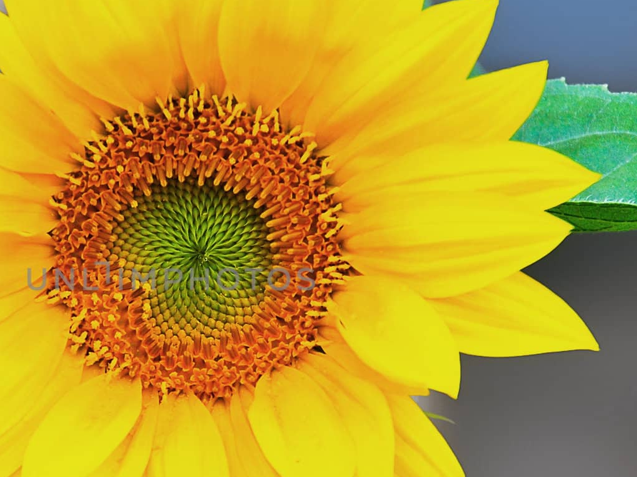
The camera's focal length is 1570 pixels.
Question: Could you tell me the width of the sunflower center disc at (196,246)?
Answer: About 0.055 meters.

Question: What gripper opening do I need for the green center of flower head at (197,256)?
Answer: About 0.028 meters.

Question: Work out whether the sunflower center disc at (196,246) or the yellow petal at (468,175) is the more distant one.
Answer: The sunflower center disc.

